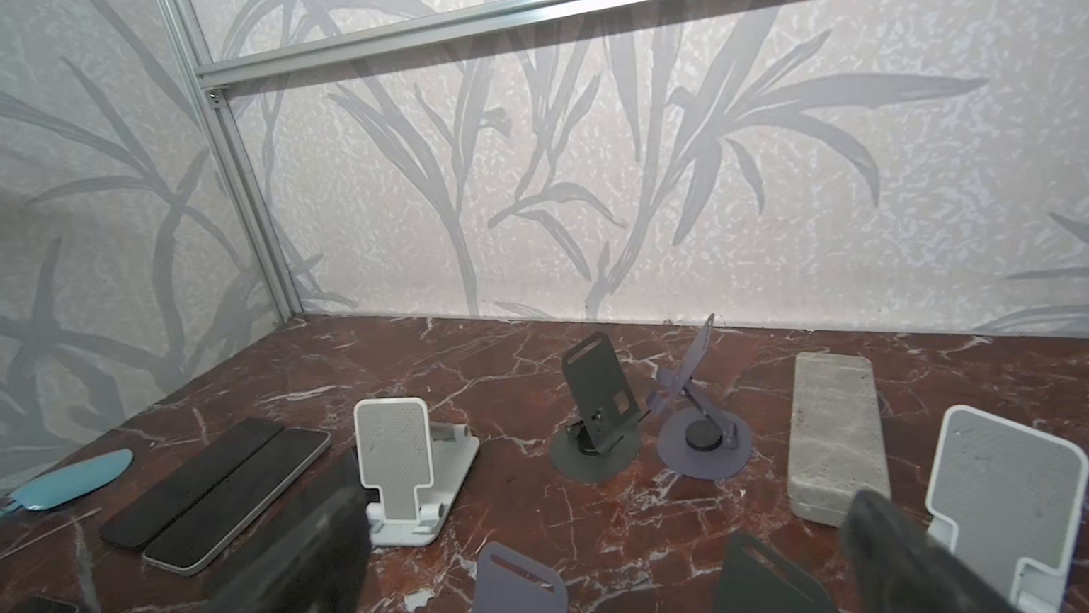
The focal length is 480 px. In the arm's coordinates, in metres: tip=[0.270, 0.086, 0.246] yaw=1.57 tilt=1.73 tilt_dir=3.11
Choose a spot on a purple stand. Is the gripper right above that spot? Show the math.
Purple stand: at (519, 605)
Spot straight below the gripper: below the picture
Error right in the picture ~ -0.068 m
Error up in the picture ~ 0.100 m
Picture right, in the arm's axes = (cos(yaw), sin(yaw)) = (cos(1.57), sin(1.57)) = (0.001, 1.000)
Picture up, in the arm's axes = (-sin(yaw), cos(yaw)) = (-1.000, 0.001)
Move = error right * picture right + error up * picture up = -0.068 * (0.001, 1.000) + 0.100 * (-1.000, 0.001) = (-0.100, -0.068) m
Goal = tip + move = (0.270, 0.086) + (-0.100, -0.068) = (0.170, 0.018) m
Distance to move = sqrt((-0.100)**2 + (-0.068)**2) = 0.121 m
Lined up (within 0.02 m)? 0.121 >= 0.02, so no
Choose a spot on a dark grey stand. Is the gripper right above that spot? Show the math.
Dark grey stand: at (770, 605)
Spot straight below the gripper: below the picture
Error right in the picture ~ 0.056 m
Error up in the picture ~ 0.104 m
Picture right, in the arm's axes = (cos(yaw), sin(yaw)) = (cos(1.57), sin(1.57)) = (0.001, 1.000)
Picture up, in the arm's axes = (-sin(yaw), cos(yaw)) = (-1.000, 0.001)
Move = error right * picture right + error up * picture up = 0.056 * (0.001, 1.000) + 0.104 * (-1.000, 0.001) = (-0.104, 0.056) m
Goal = tip + move = (0.270, 0.086) + (-0.104, 0.056) = (0.166, 0.142) m
Distance to move = sqrt((-0.104)**2 + 0.056**2) = 0.118 m
Lined up (within 0.02 m)? 0.118 >= 0.02, so no
